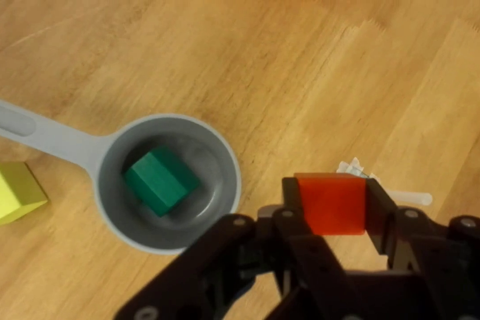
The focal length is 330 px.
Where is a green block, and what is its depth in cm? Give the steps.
Position in the image: (161, 180)
Edge pixels: (140, 157), (180, 201)
Size in pixels = √((180 - 140)² + (201 - 157)²) = 59 px
True size ≈ 3.9 cm
Depth = focal length × true size / size in pixels = 330 × 3.9 / 59 = 21.8 cm
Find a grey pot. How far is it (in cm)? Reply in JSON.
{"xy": [211, 147], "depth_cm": 23.9}
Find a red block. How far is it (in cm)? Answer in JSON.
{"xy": [333, 206], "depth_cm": 16.1}
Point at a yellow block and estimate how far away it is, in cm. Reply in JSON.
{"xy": [10, 193], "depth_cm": 20.8}
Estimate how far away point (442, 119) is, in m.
0.31
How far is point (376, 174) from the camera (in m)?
0.29
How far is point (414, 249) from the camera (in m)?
0.10
